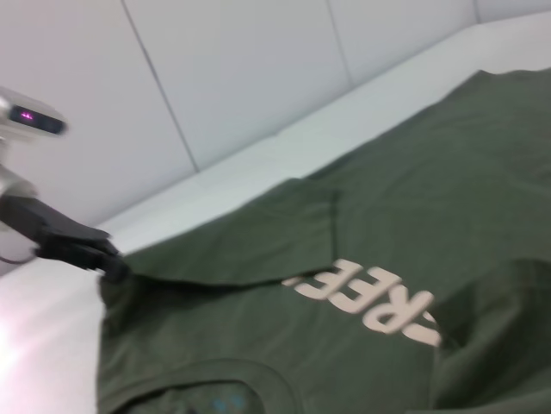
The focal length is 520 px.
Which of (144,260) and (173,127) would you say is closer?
(144,260)

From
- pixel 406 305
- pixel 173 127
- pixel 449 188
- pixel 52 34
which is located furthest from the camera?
pixel 173 127

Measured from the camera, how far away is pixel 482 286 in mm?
305

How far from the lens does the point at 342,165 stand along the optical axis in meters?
0.697

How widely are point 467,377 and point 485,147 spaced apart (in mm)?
364

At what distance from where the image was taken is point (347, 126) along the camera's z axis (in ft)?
2.844

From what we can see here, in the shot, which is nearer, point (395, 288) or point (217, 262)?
point (395, 288)

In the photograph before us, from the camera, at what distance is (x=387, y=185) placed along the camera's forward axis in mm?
584

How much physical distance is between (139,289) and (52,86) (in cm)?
46.2

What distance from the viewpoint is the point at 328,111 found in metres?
1.011

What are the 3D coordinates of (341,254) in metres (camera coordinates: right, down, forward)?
(0.056, 0.042, 0.479)

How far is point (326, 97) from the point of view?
109.0 centimetres

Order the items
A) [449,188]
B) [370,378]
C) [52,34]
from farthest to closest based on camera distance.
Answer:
[52,34] > [449,188] > [370,378]

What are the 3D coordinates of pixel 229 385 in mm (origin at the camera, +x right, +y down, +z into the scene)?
(-36, 123, 366)

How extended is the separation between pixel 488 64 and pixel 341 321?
26.40 inches

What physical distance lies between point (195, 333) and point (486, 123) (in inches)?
17.16

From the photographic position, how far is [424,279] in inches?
15.64

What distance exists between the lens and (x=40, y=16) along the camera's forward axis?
0.808m

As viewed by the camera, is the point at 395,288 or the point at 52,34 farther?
the point at 52,34

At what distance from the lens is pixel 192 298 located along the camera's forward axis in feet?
1.646

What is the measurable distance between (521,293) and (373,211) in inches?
9.73

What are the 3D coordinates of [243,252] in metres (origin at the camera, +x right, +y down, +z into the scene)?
(-0.039, 0.046, 0.549)

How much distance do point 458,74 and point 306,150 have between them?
304 mm
